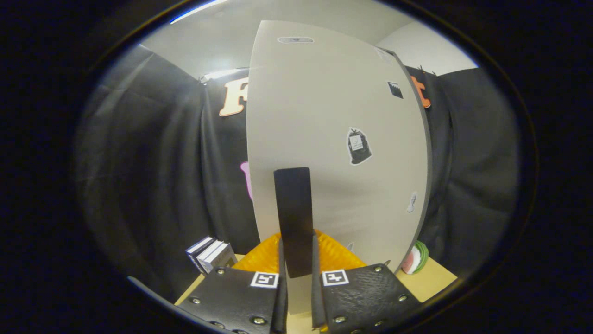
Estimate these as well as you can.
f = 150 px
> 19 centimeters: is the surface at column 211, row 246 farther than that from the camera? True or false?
True.
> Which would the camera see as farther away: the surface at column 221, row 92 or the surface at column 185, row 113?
surface at column 221, row 92
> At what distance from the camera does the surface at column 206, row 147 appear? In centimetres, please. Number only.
73.5
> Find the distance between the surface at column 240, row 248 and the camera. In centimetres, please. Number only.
73.9
